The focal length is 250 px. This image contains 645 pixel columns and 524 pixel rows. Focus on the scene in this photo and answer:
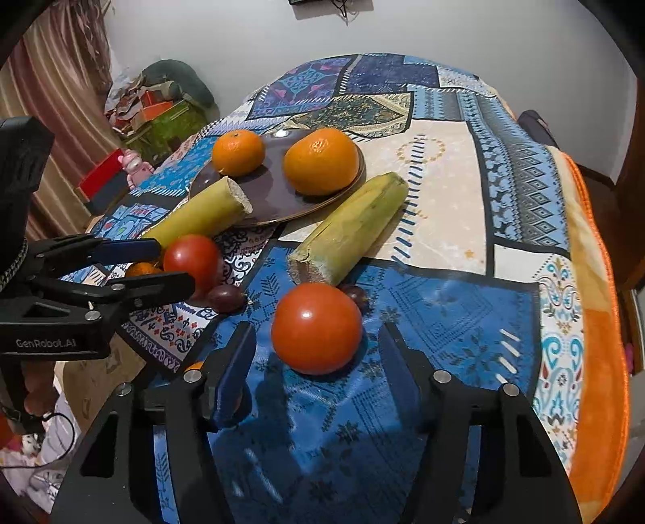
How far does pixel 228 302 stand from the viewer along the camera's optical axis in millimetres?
161

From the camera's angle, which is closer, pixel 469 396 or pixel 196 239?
pixel 469 396

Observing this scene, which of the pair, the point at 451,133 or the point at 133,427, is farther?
the point at 451,133

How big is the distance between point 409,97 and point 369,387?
1.542 feet

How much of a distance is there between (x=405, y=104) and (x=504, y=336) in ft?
1.36

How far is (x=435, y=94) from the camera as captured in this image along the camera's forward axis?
13.59 inches

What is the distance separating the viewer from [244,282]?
182mm

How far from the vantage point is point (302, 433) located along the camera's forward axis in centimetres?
11.0

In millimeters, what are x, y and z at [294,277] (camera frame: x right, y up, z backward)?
(-14, -6, -164)

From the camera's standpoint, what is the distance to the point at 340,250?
0.491 feet

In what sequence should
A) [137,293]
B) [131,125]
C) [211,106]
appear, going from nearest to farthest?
1. [137,293]
2. [131,125]
3. [211,106]

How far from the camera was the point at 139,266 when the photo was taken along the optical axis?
0.16 m

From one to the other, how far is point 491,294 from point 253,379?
15.8 cm

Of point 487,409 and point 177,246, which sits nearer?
point 487,409

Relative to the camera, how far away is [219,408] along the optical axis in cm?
6.3

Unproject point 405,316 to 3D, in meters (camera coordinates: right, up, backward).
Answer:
(0.054, -0.030, -0.143)

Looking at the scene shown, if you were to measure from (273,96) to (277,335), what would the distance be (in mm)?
586

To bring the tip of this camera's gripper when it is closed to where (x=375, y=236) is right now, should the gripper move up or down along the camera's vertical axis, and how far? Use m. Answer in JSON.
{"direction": "up", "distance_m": 0.058}

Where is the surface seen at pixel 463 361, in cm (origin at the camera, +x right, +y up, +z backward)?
(8.4, -5.3, -11.7)

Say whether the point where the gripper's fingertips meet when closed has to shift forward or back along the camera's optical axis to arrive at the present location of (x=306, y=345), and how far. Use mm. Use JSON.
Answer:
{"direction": "back", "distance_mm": 19}

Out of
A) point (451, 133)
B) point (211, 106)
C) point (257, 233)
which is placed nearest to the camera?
point (257, 233)

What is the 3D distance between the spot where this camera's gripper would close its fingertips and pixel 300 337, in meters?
0.02

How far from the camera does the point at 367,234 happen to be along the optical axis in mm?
162

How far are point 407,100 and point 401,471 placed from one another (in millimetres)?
507

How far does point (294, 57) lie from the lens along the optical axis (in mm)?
1033

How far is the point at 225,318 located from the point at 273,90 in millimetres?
573

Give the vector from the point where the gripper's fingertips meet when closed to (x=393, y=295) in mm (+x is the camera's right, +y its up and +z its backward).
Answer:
(48, 19, -23)
